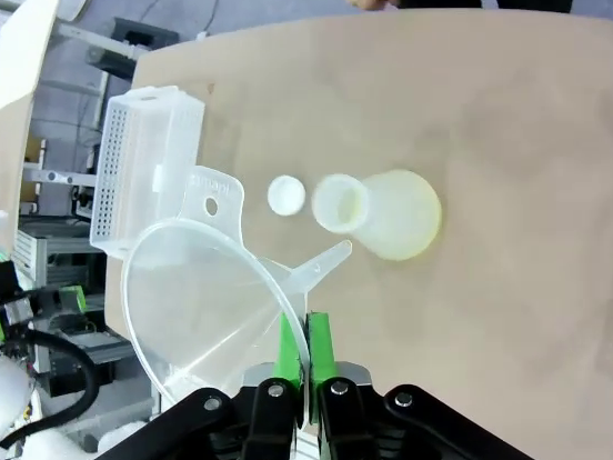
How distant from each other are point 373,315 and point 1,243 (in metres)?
1.52

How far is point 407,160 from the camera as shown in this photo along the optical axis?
46.2 centimetres

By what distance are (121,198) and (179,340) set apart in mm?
655

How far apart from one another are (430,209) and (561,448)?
1.050 ft

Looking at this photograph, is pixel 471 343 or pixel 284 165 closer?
pixel 471 343

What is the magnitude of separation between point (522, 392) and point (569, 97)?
329 mm

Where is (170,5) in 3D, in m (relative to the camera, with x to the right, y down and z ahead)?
(-0.800, -1.350, 2.056)

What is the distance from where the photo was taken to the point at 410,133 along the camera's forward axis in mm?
459

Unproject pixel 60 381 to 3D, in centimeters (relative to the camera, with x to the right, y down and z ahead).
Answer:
(-112.8, 69.9, 152.2)

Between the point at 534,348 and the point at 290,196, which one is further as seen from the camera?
the point at 290,196

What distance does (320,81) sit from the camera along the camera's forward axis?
52.4 cm

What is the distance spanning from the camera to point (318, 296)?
517 mm

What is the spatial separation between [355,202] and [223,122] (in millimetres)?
369

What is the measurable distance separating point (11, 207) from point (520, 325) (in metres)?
1.57

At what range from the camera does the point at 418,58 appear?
453mm

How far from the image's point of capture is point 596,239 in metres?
0.35

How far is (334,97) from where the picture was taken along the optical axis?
0.51 metres

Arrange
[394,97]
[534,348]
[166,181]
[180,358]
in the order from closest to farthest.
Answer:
[180,358], [534,348], [394,97], [166,181]

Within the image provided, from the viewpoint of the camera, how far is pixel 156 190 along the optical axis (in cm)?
69.5

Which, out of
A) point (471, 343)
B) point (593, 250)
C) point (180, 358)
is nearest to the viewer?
point (180, 358)

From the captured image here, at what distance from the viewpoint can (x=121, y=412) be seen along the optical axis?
2.17 m

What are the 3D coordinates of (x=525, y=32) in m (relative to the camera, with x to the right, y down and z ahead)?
(0.257, -0.229, 0.382)

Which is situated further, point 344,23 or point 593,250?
point 344,23
